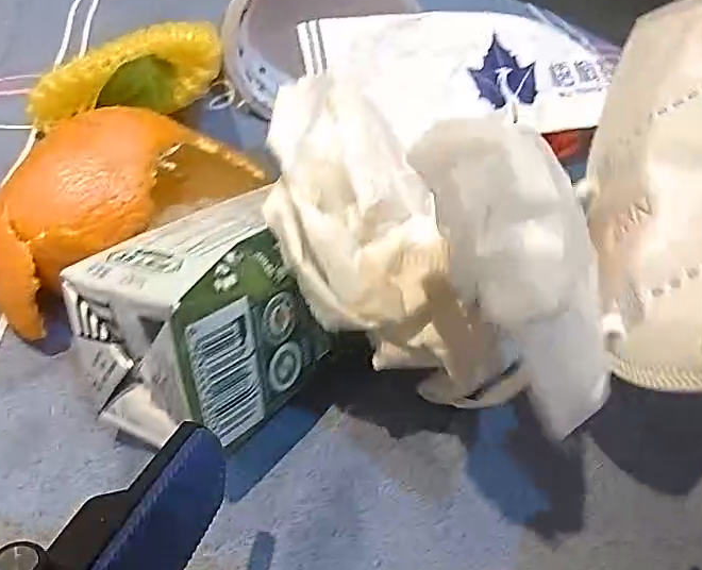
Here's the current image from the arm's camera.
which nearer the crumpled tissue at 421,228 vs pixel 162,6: crumpled tissue at 421,228
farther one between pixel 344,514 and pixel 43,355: pixel 43,355
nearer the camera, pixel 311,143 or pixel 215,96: pixel 311,143
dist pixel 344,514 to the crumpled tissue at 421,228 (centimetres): 7.9
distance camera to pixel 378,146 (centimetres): 15.4
